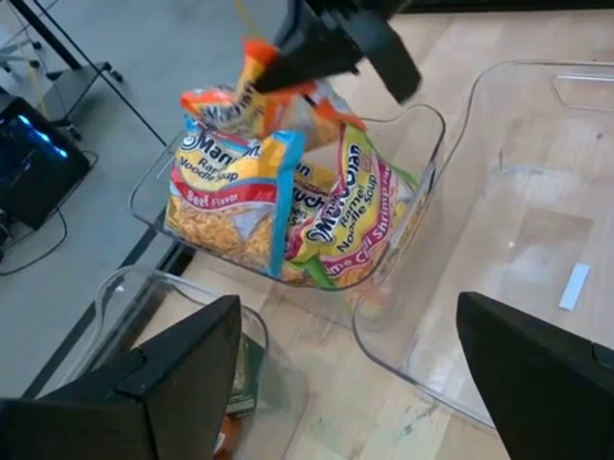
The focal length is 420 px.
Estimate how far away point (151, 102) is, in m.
2.512
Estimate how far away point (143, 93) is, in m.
2.605
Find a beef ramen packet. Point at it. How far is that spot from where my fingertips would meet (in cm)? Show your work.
Where the fingertips would meet: pixel (346, 306), depth ≈ 11.0 cm
Beef ramen packet: pixel (232, 171), depth ≈ 33.9 cm
Forward = object depth − fingertip depth = 33.9 − 11.0 = 22.9 cm
Right of the fingertips ≈ -7.2 cm
Down from the fingertips ≈ -7.0 cm
Straight-line distance = √(forward² + right² + down²) = √(22.9² + (-7.2)² + (-7.0)²) = 25.0 cm
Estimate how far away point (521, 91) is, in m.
0.437
